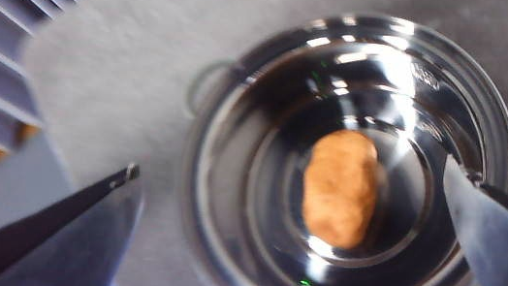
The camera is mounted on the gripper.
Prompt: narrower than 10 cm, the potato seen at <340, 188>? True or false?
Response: True.

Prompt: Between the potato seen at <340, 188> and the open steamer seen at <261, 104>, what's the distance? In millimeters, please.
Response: About 109 mm, straight-line.

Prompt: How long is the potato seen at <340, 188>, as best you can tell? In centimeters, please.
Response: 9.0 cm end to end.

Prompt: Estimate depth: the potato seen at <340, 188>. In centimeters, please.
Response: It's roughly 32.5 cm from the lens.

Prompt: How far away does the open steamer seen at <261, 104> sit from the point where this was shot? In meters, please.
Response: About 0.387 m.

